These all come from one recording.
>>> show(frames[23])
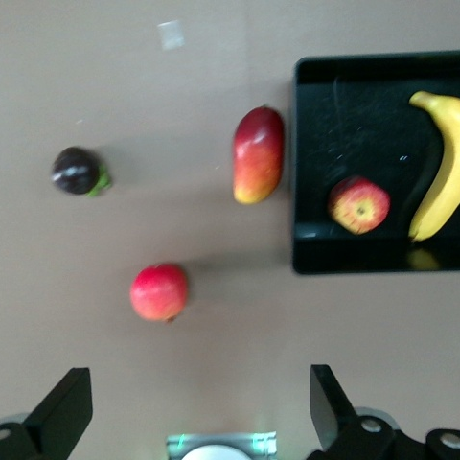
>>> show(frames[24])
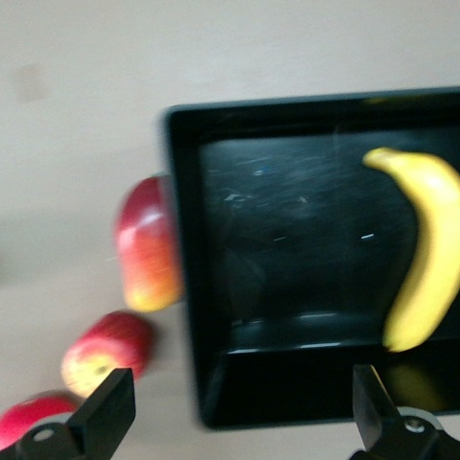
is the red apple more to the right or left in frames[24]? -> left
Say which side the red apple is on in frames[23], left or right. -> right
